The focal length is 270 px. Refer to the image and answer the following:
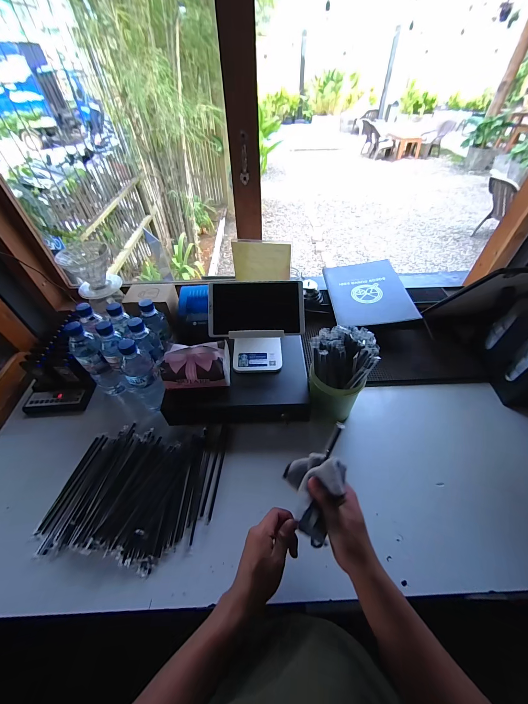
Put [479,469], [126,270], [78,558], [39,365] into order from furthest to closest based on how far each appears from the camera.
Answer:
[126,270] → [39,365] → [479,469] → [78,558]

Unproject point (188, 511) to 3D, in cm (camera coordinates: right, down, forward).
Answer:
(-14.7, 31.1, 52.0)

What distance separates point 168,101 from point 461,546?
8.947ft

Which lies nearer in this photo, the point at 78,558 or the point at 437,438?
the point at 78,558

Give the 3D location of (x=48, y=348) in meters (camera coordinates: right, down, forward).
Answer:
(-0.545, -0.008, 0.674)

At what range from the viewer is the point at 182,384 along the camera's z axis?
59.0cm

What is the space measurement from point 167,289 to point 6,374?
45.4 centimetres

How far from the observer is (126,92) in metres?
1.864

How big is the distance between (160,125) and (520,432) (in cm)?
271.7

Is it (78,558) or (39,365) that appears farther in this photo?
(39,365)

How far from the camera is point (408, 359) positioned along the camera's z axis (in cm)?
80.6

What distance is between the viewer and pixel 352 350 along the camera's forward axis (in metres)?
0.556

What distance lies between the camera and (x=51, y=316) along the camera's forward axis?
2.760 ft

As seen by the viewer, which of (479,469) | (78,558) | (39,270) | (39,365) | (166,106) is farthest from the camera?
(166,106)

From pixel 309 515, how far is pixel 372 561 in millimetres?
97

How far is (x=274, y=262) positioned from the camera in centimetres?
68.4

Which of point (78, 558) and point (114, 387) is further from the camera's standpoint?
point (114, 387)

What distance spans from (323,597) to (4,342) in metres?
0.930

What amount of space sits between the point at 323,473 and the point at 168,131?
265.8 centimetres

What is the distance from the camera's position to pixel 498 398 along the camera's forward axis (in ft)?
2.222

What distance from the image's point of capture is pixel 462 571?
18.10 inches

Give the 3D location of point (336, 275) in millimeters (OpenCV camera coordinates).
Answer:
(252, -264, 927)

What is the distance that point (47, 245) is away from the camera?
830mm
